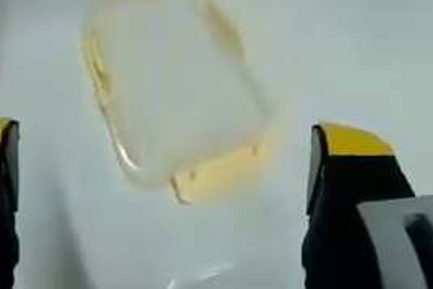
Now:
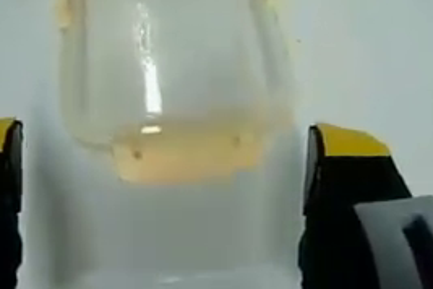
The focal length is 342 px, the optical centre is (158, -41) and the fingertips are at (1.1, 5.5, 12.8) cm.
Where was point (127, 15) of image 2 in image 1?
[146, 89]
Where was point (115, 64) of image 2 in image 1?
[148, 122]
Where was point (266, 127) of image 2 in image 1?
[273, 136]
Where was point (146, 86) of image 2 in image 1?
[176, 132]
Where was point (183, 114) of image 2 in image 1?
[209, 143]
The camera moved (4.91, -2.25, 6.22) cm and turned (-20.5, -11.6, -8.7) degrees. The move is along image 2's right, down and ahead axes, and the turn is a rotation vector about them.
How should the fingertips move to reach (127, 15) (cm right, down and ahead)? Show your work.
In image 1: (146, 89)
Lens distortion: small
With the camera's turn undone = (146, 89) rotated by (20.5, 11.6, 8.7) degrees = (205, -36)
Disparity in x = 205 - 127 = 78 px
Pixels from centre = 205 - 158 = 47 px
Depth = (focal length * move right - pixels from centre * move ahead) / disparity = (342 * 4.91 - 47 * 6.22) / 78 = (1679.22 - 292.34) / 78 = 1386.88 / 78 = 17.8 cm
Right of the camera = (x - centre x) * depth / focal length = (127 - 158) * 17.8 / 342 = -1.6 cm
Down from the camera = (y - centre y) * depth / focal length = (15 - (-41)) * 17.8 / 342 = 2.9 cm
From the fingertips = (right, down, depth) - fingertips = (-1.6, 2.9, 17.8) - (1.1, 5.5, 12.8) = (-2.7, -2.6, 5.0) cm
Between the fingers? no
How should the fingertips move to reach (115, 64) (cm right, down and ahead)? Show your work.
In image 1: (148, 122)
Lens distortion: large, but it mostly cancels out here
With the camera's turn undone = (148, 122) rotated by (20.5, 11.6, 8.7) degrees = (202, -8)
Disparity in x = 202 - 115 = 87 px
Pixels from centre = 202 - 158 = 44 px
Depth = (focal length * move right - pixels from centre * move ahead) / disparity = (342 * 4.91 - 44 * 6.22) / 87 = (1679.22 - 273.68) / 87 = 1405.54 / 87 = 16.2 cm
Right of the camera = (x - centre x) * depth / focal length = (115 - 158) * 16.2 / 342 = -2.0 cm
Down from the camera = (y - centre y) * depth / focal length = (64 - (-41)) * 16.2 / 342 = 5.0 cm
From the fingertips = (right, down, depth) - fingertips = (-2.0, 5.0, 16.2) - (1.1, 5.5, 12.8) = (-3.1, -0.5, 3.4) cm
Between the fingers? no
